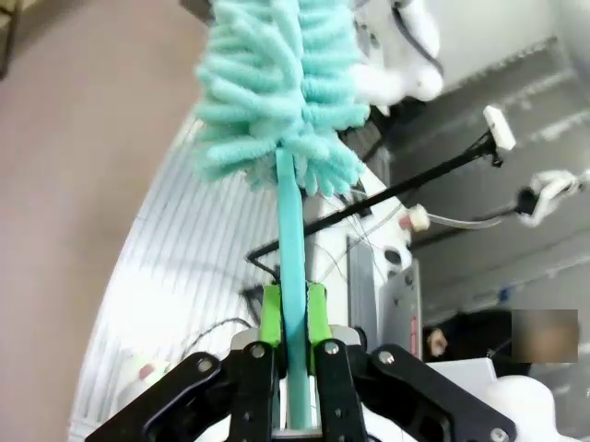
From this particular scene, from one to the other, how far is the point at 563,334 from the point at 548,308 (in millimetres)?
930

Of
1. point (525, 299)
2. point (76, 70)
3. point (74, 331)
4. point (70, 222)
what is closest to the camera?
point (74, 331)

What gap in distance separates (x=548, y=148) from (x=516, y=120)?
0.501m

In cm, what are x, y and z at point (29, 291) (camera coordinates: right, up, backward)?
(-40.6, -10.0, -39.0)

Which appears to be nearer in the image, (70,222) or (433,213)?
(70,222)

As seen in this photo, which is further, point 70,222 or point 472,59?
point 472,59

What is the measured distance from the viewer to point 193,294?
0.759 metres

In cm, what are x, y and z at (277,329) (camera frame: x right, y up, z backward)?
(-0.7, -3.8, -12.0)

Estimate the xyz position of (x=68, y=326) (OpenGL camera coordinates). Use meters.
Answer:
(-0.353, -0.156, -0.421)

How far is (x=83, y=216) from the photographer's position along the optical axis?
0.494m

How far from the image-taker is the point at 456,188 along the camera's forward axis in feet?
9.541

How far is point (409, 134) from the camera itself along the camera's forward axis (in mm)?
3649

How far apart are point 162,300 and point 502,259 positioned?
2520 millimetres

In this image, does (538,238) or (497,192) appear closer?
(538,238)

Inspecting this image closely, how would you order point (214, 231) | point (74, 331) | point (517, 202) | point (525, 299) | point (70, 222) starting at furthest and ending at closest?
point (525, 299)
point (517, 202)
point (214, 231)
point (70, 222)
point (74, 331)

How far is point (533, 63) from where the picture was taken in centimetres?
267.2

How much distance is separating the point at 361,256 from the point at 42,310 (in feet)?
3.134

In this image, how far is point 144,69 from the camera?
0.670 meters

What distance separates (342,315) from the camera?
967 millimetres

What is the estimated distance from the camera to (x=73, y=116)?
0.516 metres

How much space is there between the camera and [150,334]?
2.128 ft

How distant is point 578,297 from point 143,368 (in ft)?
8.362

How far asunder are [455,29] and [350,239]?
3.195m
